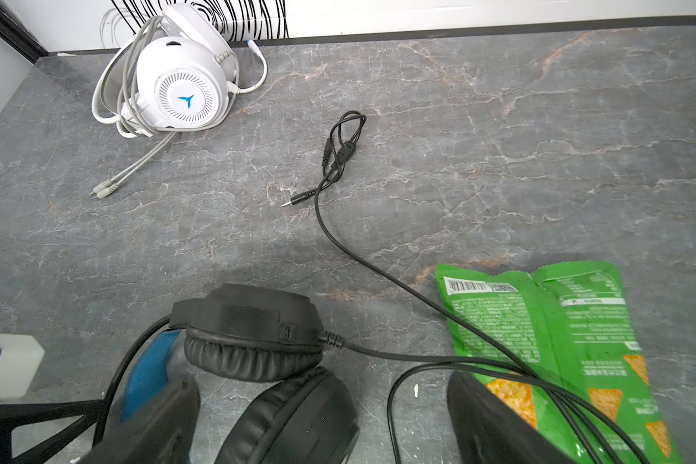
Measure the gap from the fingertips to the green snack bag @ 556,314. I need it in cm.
Looks like 18.4 cm.
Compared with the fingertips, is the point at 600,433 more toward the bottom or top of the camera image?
The point at 600,433 is nearer the bottom of the camera image than the fingertips.
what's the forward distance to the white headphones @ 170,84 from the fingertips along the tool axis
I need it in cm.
That'd be 28.0 cm.
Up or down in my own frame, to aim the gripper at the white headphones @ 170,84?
It's up in the gripper's frame.
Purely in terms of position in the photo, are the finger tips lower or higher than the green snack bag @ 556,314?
The finger tips are lower in the photo.
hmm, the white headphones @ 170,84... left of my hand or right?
Easy: left.
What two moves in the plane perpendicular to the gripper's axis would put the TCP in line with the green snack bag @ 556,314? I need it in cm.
You'd move 16.2 cm right and 4.0 cm down.
